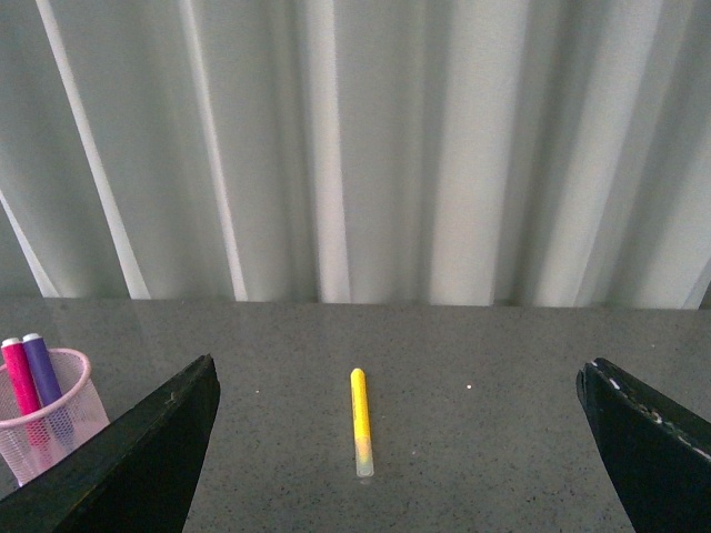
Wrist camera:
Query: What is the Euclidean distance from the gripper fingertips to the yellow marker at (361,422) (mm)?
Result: About 366mm from the yellow marker at (361,422).
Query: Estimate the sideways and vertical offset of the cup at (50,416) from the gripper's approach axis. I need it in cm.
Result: The gripper should go 24.4cm left and 19.6cm down.
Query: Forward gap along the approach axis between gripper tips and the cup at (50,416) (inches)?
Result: Looks like 6.3in.
